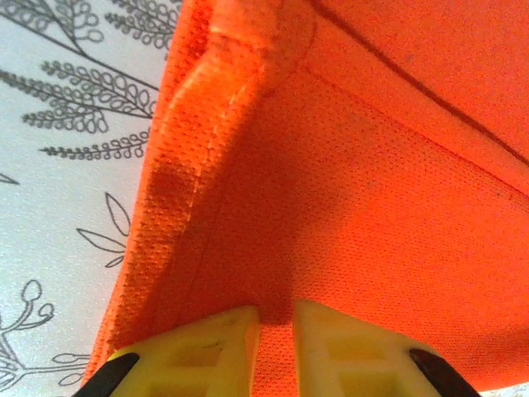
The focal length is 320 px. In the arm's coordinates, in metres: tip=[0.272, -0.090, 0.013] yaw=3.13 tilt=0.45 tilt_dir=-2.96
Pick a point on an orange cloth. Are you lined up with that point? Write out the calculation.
Orange cloth: pixel (336, 161)
Going straight down, the gripper lands at: (273, 316)
Gap right in the picture ≈ 0.017 m
Gap up in the picture ≈ 0.044 m
Picture right, in the arm's axes = (cos(yaw), sin(yaw)) = (cos(3.13), sin(3.13)) = (-1.000, 0.012)
Picture up, in the arm's axes = (-sin(yaw), cos(yaw)) = (-0.012, -1.000)
Move = gap right * picture right + gap up * picture up = 0.017 * (-1.000, 0.012) + 0.044 * (-0.012, -1.000) = (-0.018, -0.044) m
Goal = tip + move = (0.272, -0.090) + (-0.018, -0.044) = (0.254, -0.134) m
Distance to move = sqrt((-0.018)^2 + (-0.044)^2) = 0.048 m
Lined up (within 0.02 m)? 0.048 >= 0.02, so no
